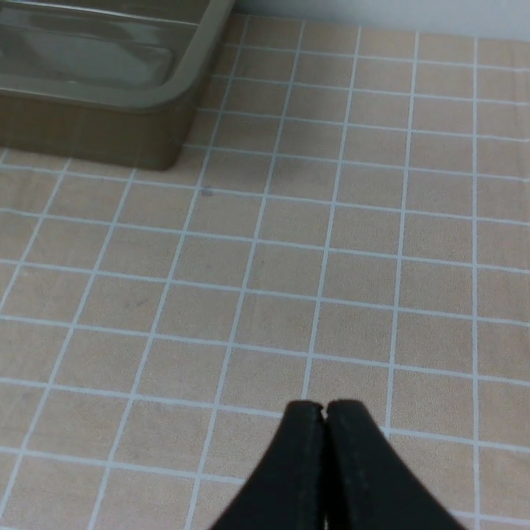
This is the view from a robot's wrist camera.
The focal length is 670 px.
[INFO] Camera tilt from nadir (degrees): 36 degrees
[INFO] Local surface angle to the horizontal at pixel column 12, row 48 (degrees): 1 degree
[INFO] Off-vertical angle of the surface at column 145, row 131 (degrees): 17 degrees
